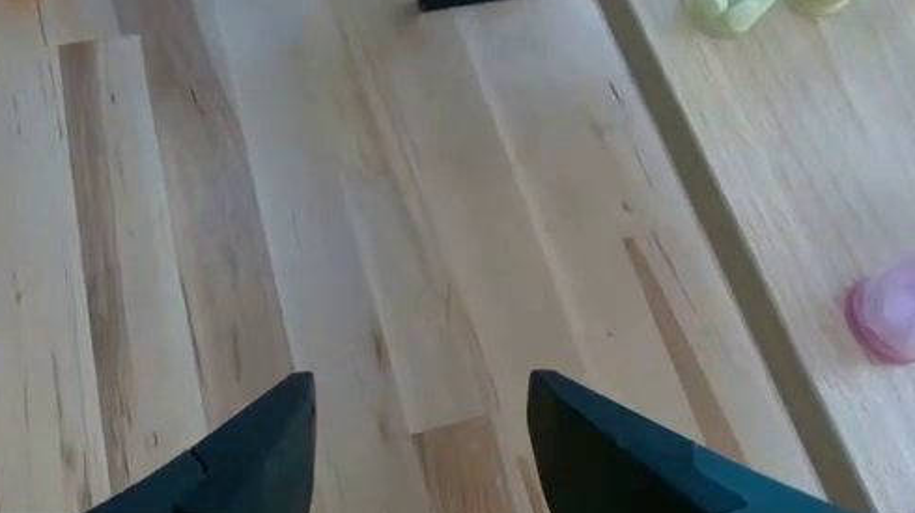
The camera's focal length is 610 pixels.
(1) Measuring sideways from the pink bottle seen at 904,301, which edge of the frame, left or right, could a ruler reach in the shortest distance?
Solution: right
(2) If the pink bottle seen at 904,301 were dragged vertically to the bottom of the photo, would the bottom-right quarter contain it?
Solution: yes
